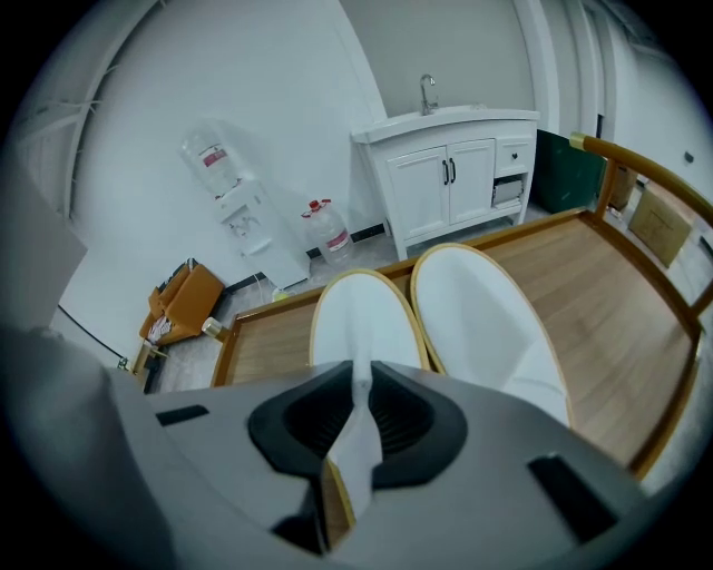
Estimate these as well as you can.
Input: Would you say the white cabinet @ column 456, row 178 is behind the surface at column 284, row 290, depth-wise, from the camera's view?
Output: No
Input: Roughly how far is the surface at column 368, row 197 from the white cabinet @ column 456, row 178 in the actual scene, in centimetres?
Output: 66.3
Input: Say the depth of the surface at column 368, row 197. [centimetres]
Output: 118.9
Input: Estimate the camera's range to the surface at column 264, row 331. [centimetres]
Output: 20.7
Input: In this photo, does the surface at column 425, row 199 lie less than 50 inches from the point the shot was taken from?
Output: Yes
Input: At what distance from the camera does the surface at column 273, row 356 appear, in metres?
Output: 0.177
